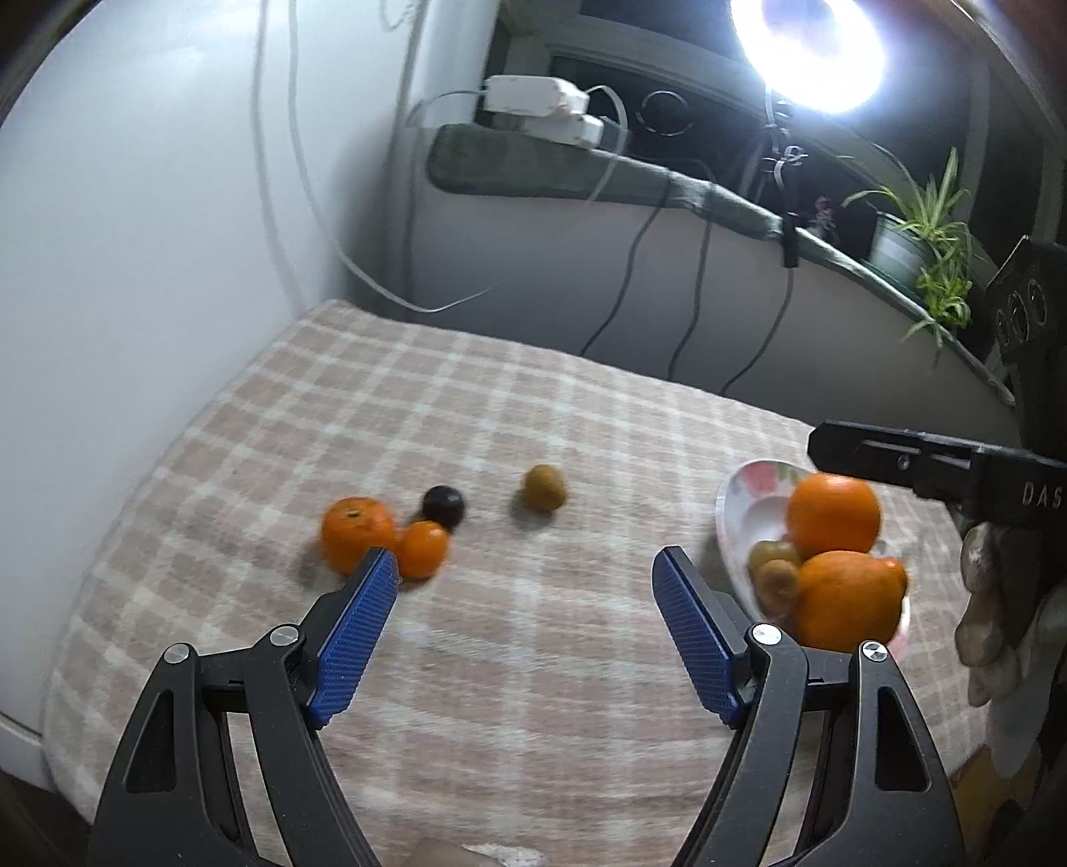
Q1. How wide does the brownish-green fruit at (544, 488) measure?
[A] 1.3 centimetres
[B] 2.8 centimetres
A1. B

Q2. At what distance from the camera does the dark round fruit at (443, 506) appear?
[A] 21.0 centimetres
[B] 14.0 centimetres
A2. A

Q3. Between the tabletop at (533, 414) and the smaller orange at (421, 547), which is nearer the lens?
[A] the tabletop
[B] the smaller orange
A3. B

Q4. distance between the large orange at (356, 533) and the dark round fruit at (443, 506)?
[A] 7.8 centimetres
[B] 5.2 centimetres
A4. B

Q5. What's the distance from my viewpoint to the brownish-green fruit at (544, 488)?
[A] 23.0 centimetres
[B] 40.5 centimetres
A5. A

